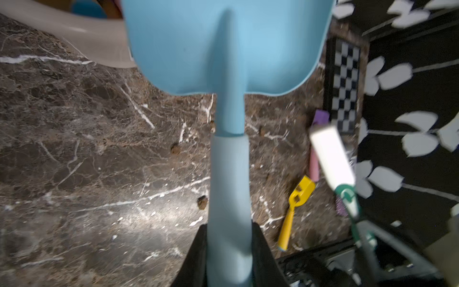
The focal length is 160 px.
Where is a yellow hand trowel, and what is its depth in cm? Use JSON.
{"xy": [305, 187], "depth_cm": 48.1}
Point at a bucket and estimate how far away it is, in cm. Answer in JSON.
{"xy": [98, 37], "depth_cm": 12.3}
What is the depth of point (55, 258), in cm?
25.6
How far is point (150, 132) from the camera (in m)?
0.305
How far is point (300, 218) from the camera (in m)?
0.508
